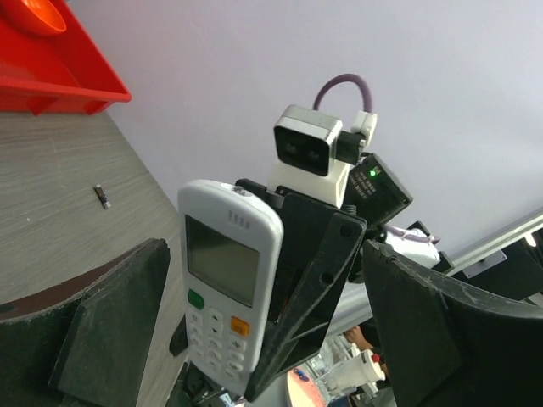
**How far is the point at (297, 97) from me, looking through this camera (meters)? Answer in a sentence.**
Looking through the camera, the point at (297, 97) is about 0.740m away.

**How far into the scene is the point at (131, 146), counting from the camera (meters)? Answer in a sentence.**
The point at (131, 146) lies at roughly 0.745m from the camera.

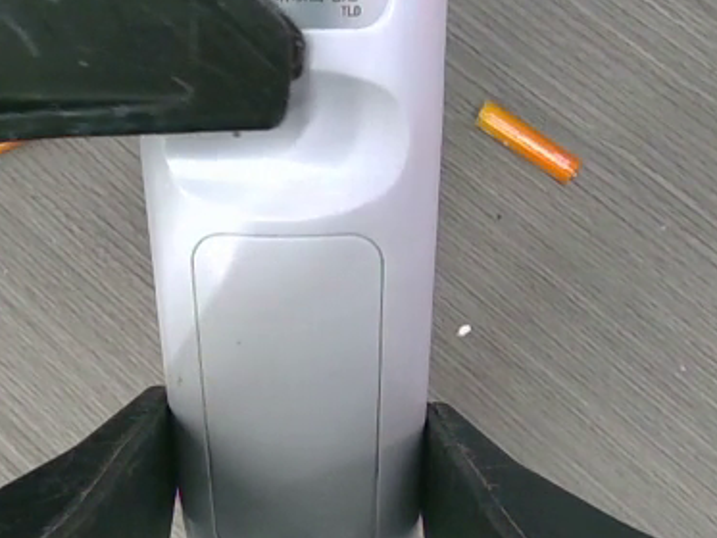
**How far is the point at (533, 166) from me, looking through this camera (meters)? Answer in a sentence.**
Looking through the camera, the point at (533, 166) is about 0.297m away.

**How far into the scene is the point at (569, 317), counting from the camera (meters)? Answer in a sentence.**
The point at (569, 317) lies at roughly 0.290m from the camera.

